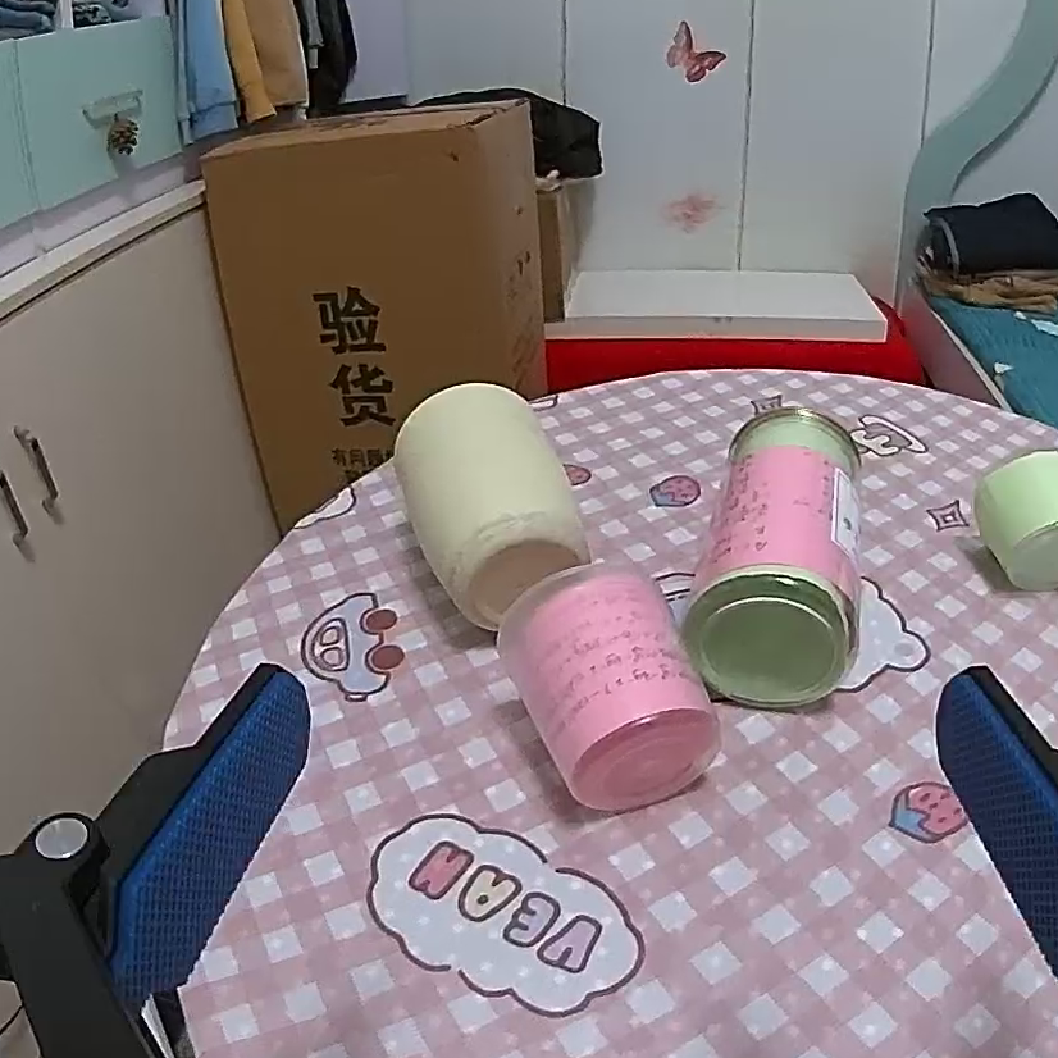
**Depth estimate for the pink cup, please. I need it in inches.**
about 9.5 inches

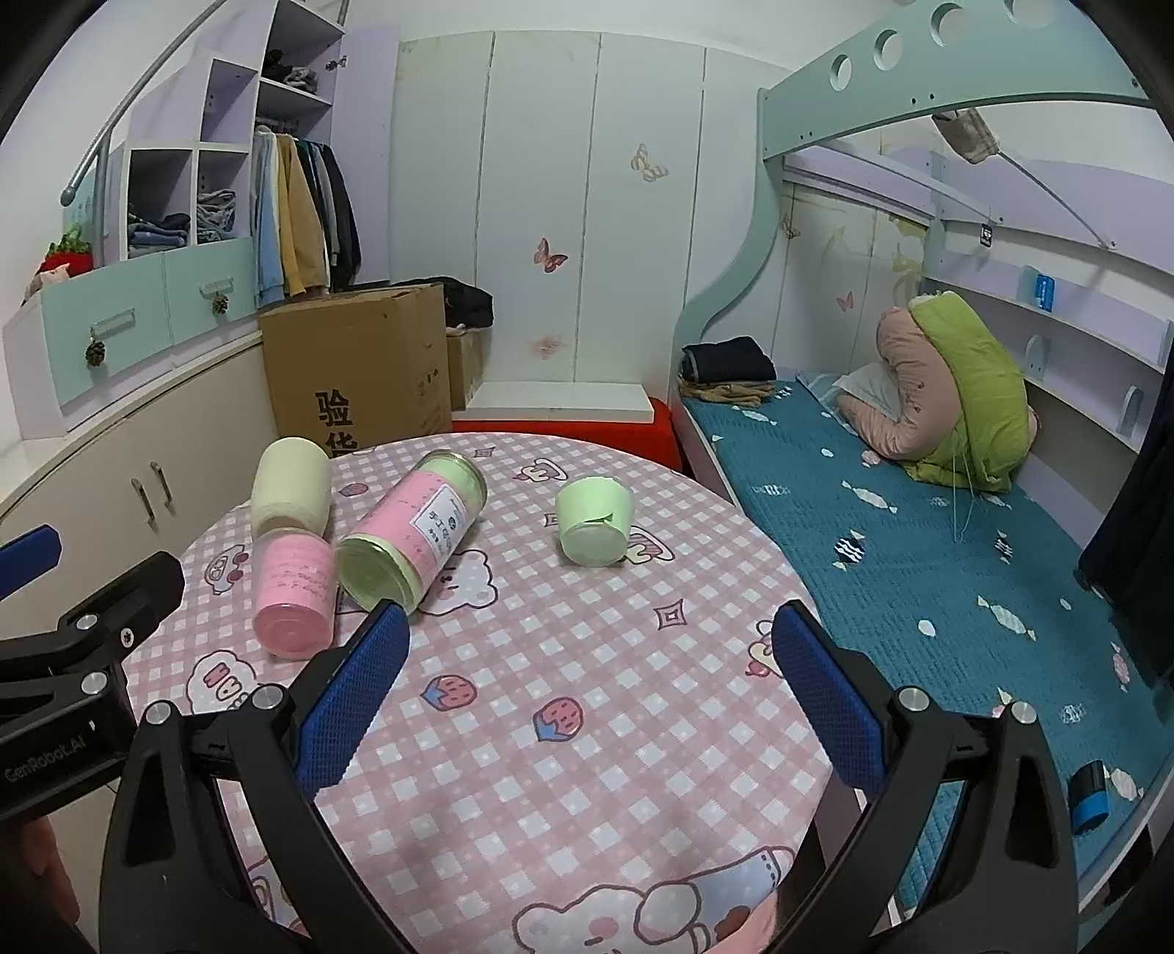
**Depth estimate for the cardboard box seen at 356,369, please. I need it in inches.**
about 38.5 inches

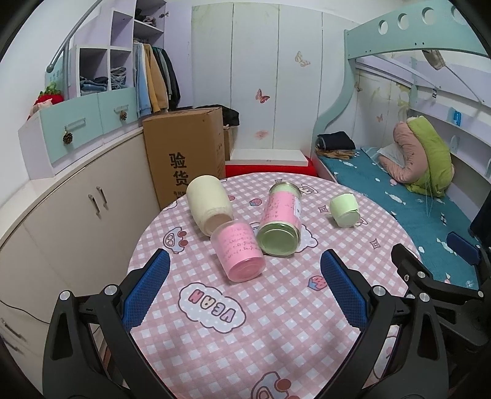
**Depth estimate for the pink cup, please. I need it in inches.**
about 9.6 inches

